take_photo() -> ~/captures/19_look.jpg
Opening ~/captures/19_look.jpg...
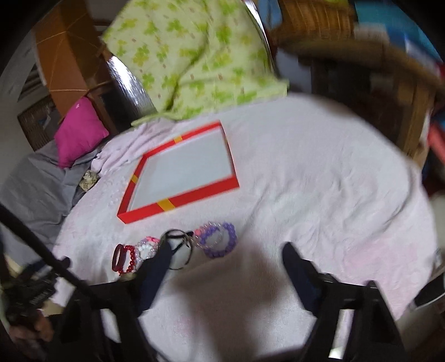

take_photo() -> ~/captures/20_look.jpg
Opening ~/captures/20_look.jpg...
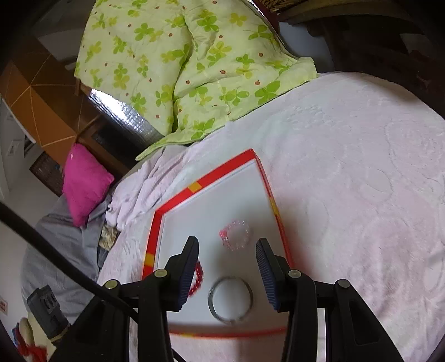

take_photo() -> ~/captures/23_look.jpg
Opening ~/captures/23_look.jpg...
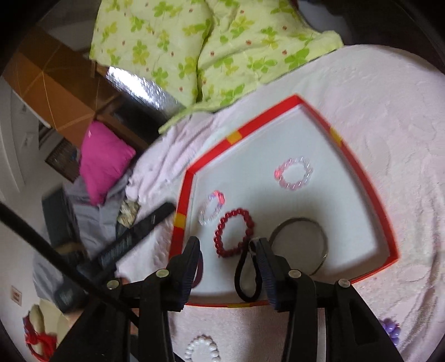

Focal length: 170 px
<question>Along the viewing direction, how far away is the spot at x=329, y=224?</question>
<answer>13.6 cm</answer>
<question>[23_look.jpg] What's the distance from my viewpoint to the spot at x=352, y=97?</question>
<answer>18.0 cm</answer>
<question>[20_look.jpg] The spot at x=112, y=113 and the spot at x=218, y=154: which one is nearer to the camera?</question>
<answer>the spot at x=218, y=154</answer>
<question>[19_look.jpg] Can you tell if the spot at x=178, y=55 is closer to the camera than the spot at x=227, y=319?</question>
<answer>no</answer>
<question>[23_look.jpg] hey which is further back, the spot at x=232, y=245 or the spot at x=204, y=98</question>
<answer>the spot at x=204, y=98</answer>
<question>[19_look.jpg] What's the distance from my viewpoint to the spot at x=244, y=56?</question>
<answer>67.8 cm</answer>
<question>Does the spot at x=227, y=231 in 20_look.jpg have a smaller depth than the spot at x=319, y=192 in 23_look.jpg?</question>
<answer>no</answer>
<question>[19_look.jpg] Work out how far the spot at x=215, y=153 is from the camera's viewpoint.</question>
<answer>39.0 cm</answer>
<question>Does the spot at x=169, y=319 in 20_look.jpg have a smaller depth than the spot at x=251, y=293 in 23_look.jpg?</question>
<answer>no</answer>
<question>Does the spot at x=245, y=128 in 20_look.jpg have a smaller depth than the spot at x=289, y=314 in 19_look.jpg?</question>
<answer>no</answer>
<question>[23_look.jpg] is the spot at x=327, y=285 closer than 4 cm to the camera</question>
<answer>no</answer>
